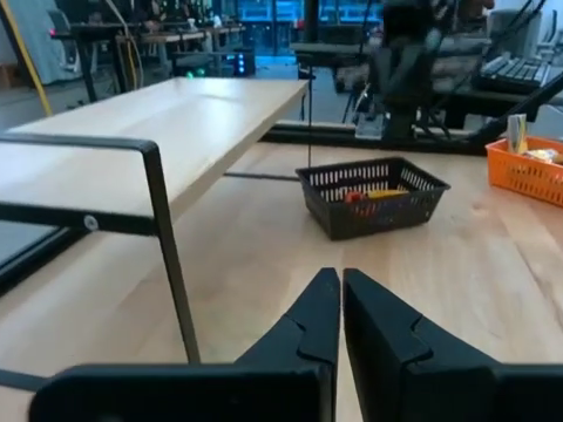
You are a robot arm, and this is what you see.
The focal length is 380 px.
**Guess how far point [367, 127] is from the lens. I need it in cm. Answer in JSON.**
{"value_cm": 76.8}

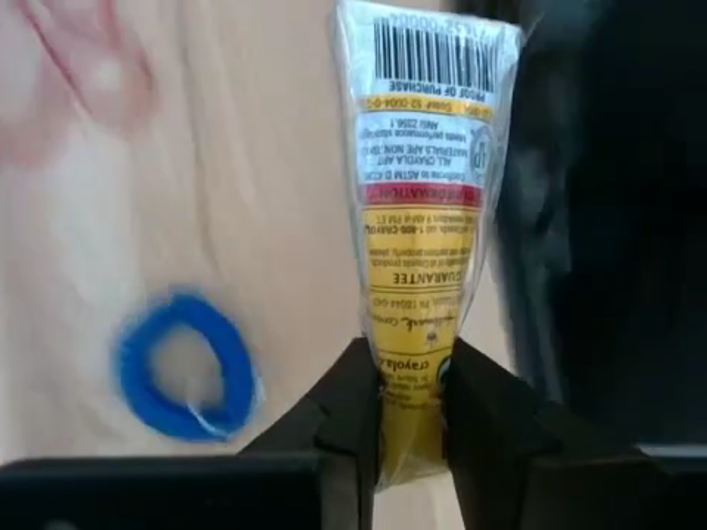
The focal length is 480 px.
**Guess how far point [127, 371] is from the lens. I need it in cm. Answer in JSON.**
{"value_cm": 15.9}

